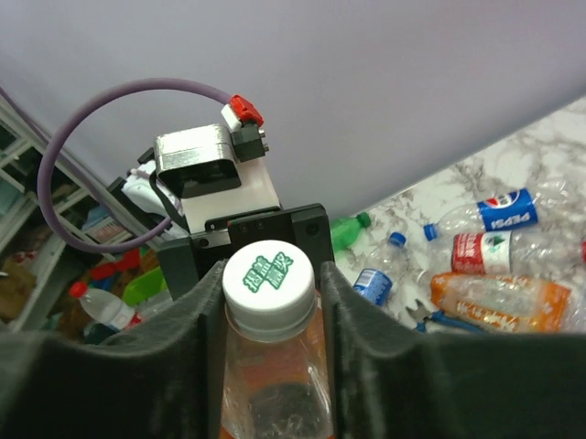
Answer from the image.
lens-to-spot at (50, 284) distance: 240.2 cm.
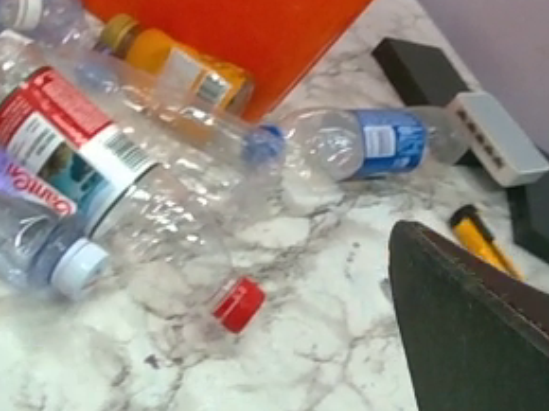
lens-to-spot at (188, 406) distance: 42.8 cm.
